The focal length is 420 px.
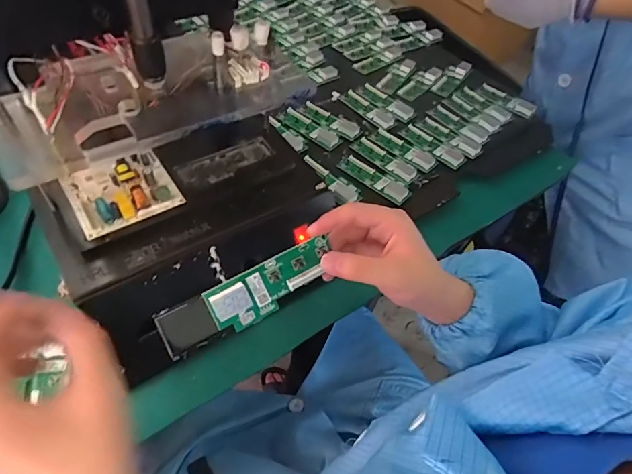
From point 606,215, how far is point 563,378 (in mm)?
616

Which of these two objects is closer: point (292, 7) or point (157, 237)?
point (157, 237)

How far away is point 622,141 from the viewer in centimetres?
64.2

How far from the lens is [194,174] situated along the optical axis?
0.421 metres

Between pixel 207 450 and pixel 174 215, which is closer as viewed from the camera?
pixel 174 215

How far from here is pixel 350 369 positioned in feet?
2.086

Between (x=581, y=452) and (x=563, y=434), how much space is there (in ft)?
0.036

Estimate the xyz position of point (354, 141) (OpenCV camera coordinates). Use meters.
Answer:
(0.055, -0.134, 0.588)

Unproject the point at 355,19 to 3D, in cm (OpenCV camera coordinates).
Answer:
(7.5, -41.6, 79.9)

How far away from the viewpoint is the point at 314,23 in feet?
2.523

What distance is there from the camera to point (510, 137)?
2.064 feet

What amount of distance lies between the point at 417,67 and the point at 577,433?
0.650 meters

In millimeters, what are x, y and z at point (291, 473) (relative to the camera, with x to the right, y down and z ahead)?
(-30, 282, 494)

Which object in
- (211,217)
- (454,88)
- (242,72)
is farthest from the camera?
(454,88)

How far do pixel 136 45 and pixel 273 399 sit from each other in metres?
0.462

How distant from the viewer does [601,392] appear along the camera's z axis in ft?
0.677

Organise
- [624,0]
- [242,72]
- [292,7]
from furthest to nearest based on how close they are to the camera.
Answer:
[292,7]
[624,0]
[242,72]

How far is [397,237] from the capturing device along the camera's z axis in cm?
32.5

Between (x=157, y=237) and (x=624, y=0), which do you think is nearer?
(x=157, y=237)

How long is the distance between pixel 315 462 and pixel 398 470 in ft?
0.939

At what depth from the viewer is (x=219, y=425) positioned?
53.0 centimetres

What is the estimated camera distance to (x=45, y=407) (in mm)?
208

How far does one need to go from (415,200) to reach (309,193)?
0.509 feet
